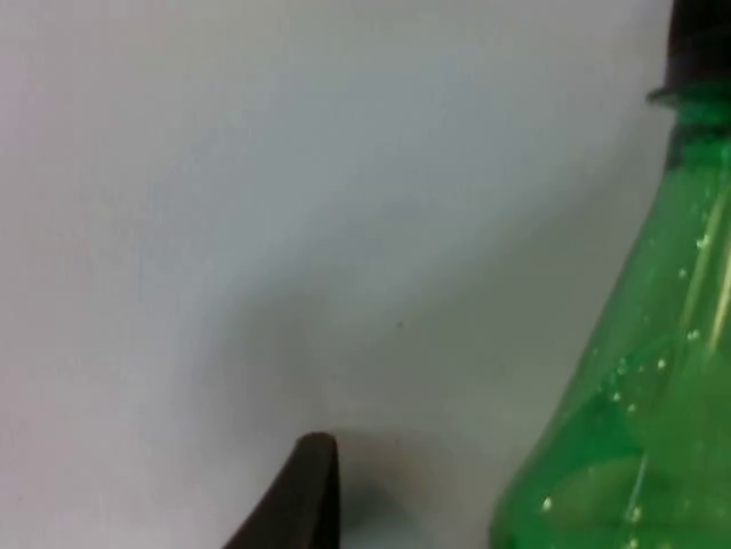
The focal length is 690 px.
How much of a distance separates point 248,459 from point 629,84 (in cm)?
8.6

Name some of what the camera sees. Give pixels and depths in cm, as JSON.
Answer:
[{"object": "green bottle", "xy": [640, 378], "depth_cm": 11.0}]

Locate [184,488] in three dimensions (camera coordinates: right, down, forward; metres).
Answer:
(-0.030, 0.033, 0.118)

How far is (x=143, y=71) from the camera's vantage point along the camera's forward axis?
0.350 feet

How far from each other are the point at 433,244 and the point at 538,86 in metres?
0.029

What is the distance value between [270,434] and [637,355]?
6.1 centimetres

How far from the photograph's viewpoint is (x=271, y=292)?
0.113 m

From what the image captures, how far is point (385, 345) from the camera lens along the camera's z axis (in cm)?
11.5

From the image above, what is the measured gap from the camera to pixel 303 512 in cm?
8.7

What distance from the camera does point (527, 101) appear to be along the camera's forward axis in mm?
109

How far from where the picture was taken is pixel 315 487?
0.094m

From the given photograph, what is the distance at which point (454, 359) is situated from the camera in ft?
0.380

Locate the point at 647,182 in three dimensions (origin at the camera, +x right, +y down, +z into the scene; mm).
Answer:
(45, -18, 112)

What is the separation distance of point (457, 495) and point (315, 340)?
1.44 inches

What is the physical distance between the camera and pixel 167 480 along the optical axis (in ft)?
0.386
